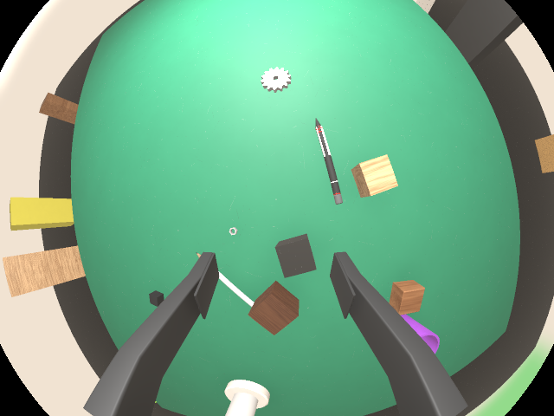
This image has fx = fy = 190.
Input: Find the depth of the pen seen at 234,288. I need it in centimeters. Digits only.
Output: 25.3
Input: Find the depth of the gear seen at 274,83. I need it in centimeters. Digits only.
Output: 24.3
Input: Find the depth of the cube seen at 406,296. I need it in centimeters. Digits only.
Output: 19.3
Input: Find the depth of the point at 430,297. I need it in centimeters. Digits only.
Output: 21.9
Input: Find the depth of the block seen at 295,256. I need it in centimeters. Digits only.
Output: 21.0
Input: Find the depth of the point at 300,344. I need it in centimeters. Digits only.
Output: 24.7
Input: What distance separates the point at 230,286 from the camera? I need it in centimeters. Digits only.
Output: 25.2
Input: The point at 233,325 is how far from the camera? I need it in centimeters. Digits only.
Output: 26.1
